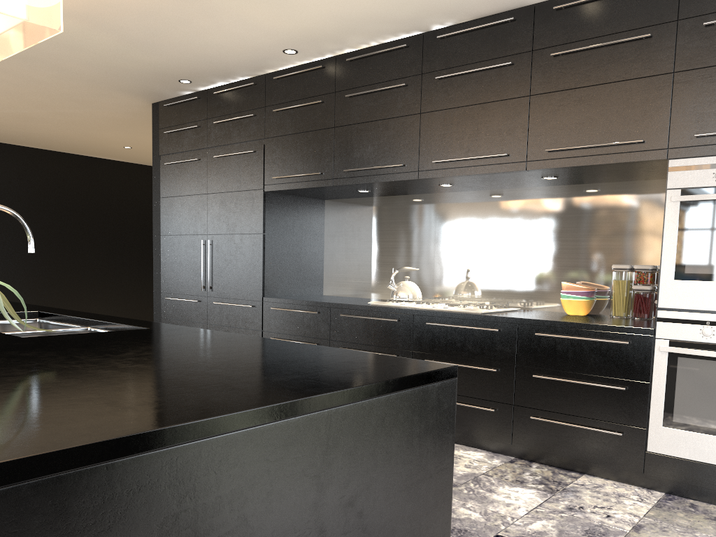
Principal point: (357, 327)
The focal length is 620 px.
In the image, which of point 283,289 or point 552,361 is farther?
point 283,289

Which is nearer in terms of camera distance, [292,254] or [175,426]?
[175,426]

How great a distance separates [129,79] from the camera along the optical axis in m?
4.95

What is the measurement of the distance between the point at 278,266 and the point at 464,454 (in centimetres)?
222

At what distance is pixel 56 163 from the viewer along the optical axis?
27.6 ft

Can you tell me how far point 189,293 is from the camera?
17.9 feet

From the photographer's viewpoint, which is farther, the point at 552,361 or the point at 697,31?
the point at 552,361

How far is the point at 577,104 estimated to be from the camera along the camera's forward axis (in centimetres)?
320

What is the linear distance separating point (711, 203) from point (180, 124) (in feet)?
13.9

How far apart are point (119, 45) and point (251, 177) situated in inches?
49.7

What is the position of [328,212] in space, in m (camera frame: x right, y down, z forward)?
(-0.25, -0.99, 5.28)

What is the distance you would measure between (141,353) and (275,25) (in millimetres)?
2870

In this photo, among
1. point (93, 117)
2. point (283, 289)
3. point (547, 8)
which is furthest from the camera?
point (93, 117)

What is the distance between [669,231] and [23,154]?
8009 millimetres

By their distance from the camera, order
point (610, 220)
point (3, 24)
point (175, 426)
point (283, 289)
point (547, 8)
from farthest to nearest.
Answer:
point (283, 289) → point (610, 220) → point (547, 8) → point (3, 24) → point (175, 426)

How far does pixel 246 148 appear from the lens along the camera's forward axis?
4.86 m

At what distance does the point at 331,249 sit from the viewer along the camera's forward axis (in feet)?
17.3

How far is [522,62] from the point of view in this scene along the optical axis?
338 cm

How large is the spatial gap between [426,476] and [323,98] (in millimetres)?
3486

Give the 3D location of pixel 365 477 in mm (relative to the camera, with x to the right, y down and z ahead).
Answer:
(15, 311, 1278)

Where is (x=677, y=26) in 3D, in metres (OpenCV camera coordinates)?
(1.50, -1.41, 2.89)

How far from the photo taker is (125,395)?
1.10m

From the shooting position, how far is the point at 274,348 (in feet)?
5.71
